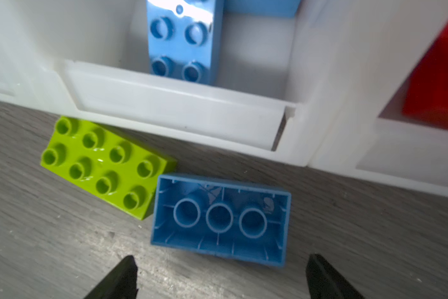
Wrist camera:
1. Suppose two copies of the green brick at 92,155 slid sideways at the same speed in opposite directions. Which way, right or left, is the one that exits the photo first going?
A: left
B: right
A
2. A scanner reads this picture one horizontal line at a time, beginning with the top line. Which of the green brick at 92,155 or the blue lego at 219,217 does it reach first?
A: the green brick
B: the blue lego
A
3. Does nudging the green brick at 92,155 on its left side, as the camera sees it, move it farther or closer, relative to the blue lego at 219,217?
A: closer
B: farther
A
